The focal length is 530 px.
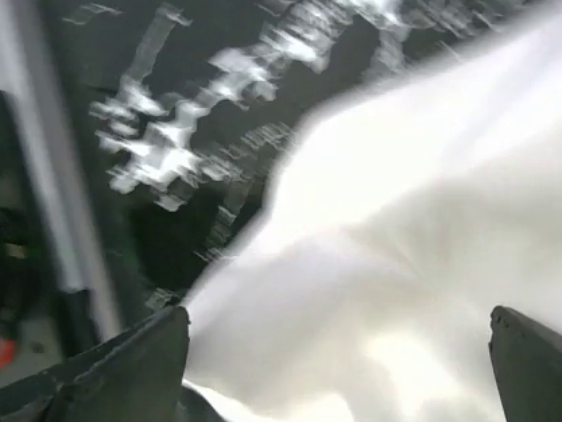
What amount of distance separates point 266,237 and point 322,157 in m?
0.039

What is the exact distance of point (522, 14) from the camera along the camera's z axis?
183 mm

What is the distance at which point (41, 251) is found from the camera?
0.938 feet

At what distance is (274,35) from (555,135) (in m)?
0.128

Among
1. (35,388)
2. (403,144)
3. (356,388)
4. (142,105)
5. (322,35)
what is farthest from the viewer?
(142,105)

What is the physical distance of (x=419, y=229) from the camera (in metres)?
0.182

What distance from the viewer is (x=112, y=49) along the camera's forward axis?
283mm

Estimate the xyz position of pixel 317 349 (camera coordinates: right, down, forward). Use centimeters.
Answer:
(1.3, 4.8, 17.9)

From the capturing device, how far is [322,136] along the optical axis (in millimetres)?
216

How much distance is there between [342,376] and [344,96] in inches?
4.34

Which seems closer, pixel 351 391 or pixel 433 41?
pixel 351 391

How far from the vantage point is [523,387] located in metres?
0.115

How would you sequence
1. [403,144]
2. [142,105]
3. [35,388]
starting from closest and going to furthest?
[35,388]
[403,144]
[142,105]

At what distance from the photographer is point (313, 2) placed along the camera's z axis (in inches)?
8.95

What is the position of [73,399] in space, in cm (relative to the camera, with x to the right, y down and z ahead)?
(-3.4, 3.1, 8.9)

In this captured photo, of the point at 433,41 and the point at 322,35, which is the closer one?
the point at 433,41

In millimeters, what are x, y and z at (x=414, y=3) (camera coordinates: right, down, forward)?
(52, -80, 205)

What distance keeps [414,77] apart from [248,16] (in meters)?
0.084

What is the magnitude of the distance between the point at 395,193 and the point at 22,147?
21.8cm

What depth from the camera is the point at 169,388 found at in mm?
134

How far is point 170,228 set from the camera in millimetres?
254

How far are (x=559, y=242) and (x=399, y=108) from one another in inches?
3.02

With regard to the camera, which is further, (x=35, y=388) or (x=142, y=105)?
(x=142, y=105)
